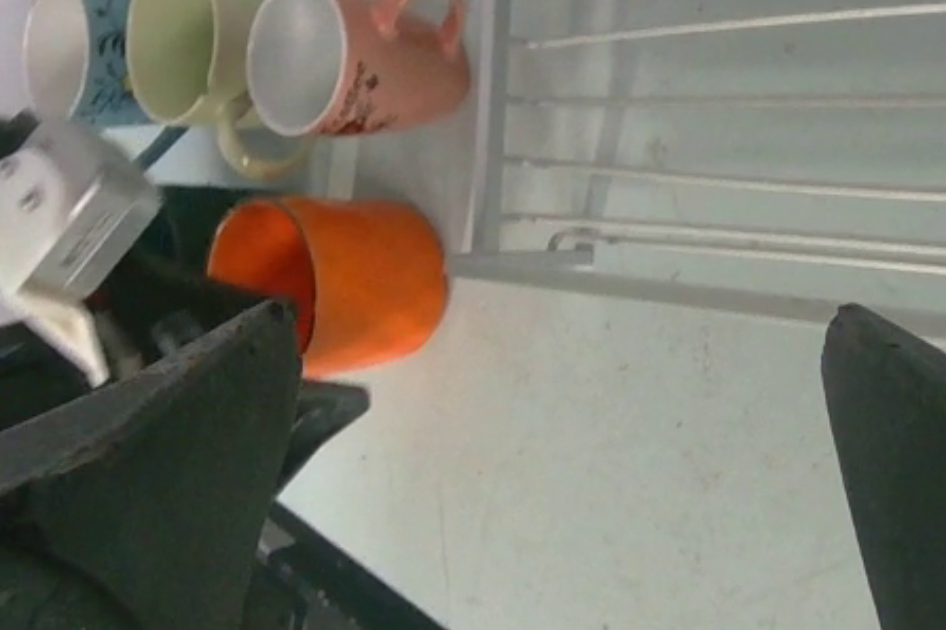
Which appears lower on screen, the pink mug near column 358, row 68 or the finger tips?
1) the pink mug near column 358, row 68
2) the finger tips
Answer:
2
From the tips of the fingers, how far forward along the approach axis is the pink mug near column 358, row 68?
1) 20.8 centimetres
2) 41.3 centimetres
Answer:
1
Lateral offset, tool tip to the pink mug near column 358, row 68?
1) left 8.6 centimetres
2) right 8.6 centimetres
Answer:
1
